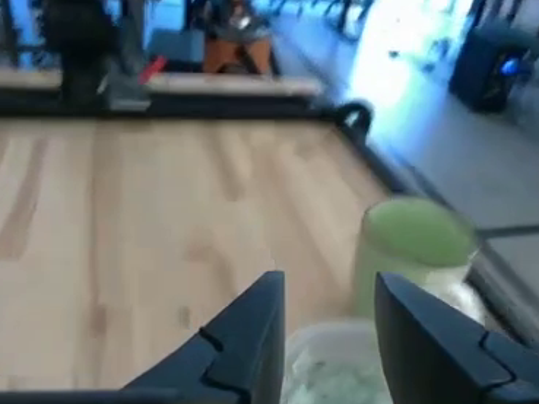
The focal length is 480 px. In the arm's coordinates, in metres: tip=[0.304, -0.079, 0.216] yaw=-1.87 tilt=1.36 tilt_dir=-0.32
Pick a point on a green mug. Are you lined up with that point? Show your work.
Green mug: pixel (417, 242)
Going straight down, the gripper lands: below the image
Offset right in the image ≈ 0.103 m
Offset up in the image ≈ 0.230 m
Image right, in the arm's axes = (cos(yaw), sin(yaw)) = (cos(-1.87), sin(-1.87)) = (-0.295, -0.956)
Image up, in the arm's axes = (-sin(yaw), cos(yaw)) = (0.956, -0.295)
Move = offset right × image right + offset up × image up = 0.103 × (-0.295, -0.956) + 0.230 × (0.956, -0.295) = (0.189, -0.166) m
Target = tip + move = (0.304, -0.079) + (0.189, -0.166) = (0.493, -0.245) m
Distance to move = √(0.189² + (-0.166)²) = 0.252 m
Lined up (within 0.02 m)? 0.252 ≥ 0.02, so no
